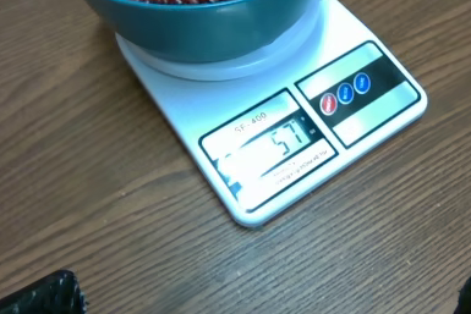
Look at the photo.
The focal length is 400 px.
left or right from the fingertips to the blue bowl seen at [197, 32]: left
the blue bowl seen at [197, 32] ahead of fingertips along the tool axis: 5.1 in
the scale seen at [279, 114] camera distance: 9.8 in
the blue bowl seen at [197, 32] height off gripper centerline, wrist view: up by 1.6 in
